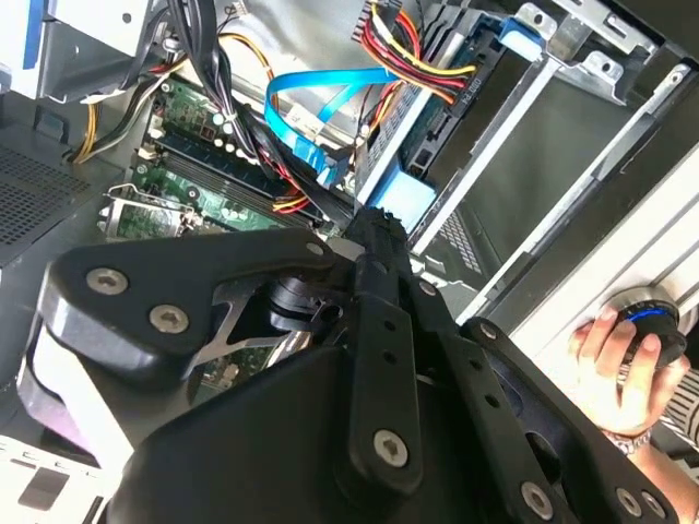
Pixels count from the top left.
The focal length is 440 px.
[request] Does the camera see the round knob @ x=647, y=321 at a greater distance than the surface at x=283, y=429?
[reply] Yes.
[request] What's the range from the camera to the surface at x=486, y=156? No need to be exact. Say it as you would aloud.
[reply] Twenty centimetres.
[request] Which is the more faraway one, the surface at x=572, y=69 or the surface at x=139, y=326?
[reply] The surface at x=572, y=69.
